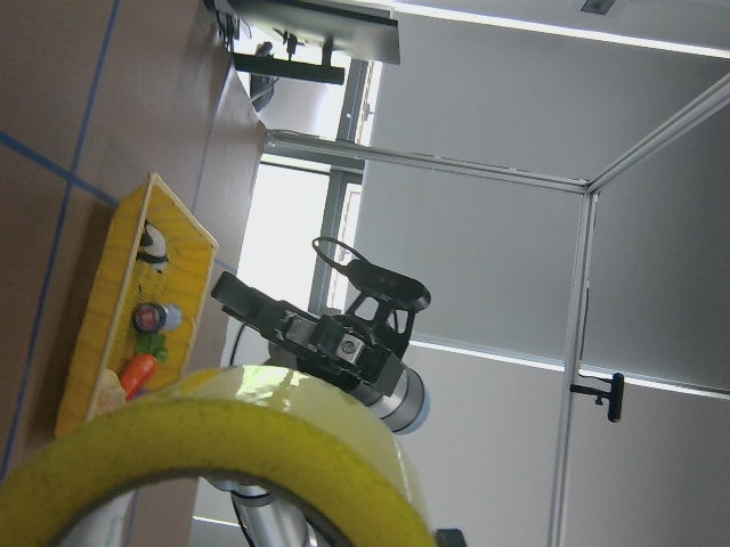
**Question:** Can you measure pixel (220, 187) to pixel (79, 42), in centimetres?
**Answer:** 57 centimetres

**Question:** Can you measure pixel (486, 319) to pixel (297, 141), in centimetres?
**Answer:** 154 centimetres

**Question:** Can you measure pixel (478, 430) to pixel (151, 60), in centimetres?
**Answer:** 211 centimetres

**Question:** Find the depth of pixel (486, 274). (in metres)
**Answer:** Around 2.67 metres.

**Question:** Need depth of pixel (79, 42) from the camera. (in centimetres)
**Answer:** 61 centimetres or so.

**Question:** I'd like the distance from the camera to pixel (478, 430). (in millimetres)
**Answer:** 2428 millimetres.

